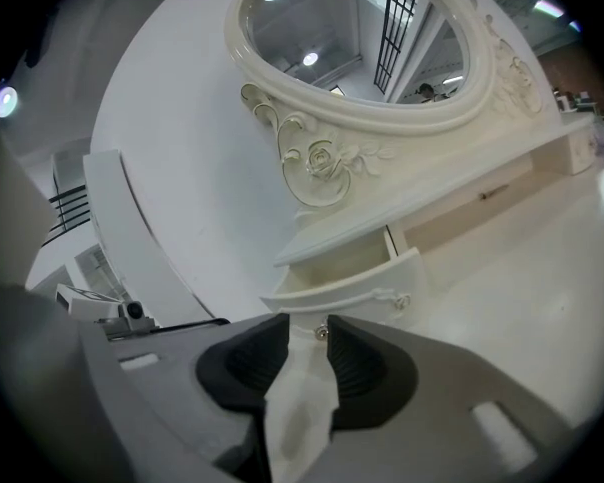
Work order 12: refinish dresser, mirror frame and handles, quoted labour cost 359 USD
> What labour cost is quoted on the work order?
359 USD
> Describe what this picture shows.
A gripper with black fingers is in front of a cream-white vanity with an ornate carved mirror and an open drawer.
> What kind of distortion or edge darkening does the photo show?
It has a wide, fisheye-like curve with dark corners.
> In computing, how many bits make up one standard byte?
A standard byte is made up of eight bits.
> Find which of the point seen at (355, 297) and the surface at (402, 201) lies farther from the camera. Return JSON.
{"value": "surface at (402, 201)"}
